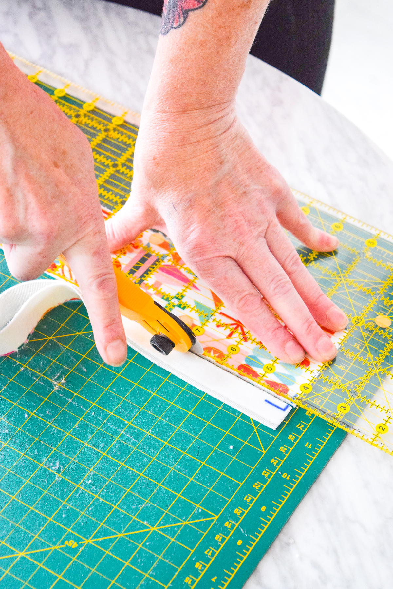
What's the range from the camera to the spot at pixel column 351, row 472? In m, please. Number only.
0.44

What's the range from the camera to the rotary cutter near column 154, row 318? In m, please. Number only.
0.46

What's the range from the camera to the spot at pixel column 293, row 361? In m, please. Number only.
0.48

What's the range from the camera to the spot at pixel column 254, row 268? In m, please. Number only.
0.49

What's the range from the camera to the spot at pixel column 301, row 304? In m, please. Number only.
0.48

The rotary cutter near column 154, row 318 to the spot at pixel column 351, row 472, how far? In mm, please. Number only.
141

